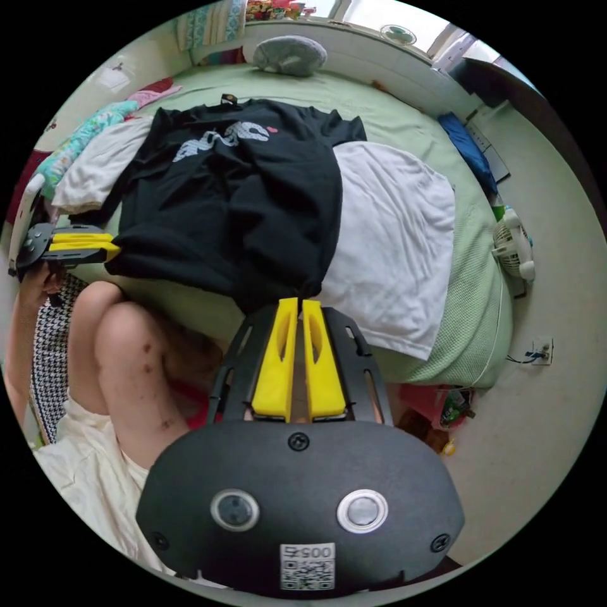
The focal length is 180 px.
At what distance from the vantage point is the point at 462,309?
0.34 meters

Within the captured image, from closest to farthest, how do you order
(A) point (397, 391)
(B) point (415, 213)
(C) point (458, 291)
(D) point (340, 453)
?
1. (D) point (340, 453)
2. (B) point (415, 213)
3. (C) point (458, 291)
4. (A) point (397, 391)

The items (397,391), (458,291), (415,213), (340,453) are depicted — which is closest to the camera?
(340,453)

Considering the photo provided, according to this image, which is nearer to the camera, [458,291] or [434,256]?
[434,256]

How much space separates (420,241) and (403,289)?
96 mm

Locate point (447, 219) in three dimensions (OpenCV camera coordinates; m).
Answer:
(0.292, -0.176, 0.262)

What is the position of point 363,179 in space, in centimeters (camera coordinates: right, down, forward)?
(10.3, -21.8, 24.9)

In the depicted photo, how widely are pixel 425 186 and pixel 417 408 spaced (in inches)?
35.68

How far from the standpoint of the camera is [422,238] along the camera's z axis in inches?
10.35

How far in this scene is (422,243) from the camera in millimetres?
264

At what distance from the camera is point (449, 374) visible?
34.0 centimetres

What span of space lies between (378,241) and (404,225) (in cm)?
6.5

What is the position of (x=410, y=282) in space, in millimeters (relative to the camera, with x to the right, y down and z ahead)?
(181, -40, 265)

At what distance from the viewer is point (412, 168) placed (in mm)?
256

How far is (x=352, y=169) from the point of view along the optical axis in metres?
0.26

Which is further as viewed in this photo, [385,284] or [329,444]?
[385,284]

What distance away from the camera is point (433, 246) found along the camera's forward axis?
27.0cm

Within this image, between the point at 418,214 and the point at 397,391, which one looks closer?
the point at 418,214

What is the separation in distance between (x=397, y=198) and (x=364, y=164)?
9.0cm

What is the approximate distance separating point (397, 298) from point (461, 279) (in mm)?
277

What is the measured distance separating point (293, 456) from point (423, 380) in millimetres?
437

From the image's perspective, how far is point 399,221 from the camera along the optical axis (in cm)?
24.7

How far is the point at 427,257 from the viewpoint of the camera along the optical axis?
26.9cm
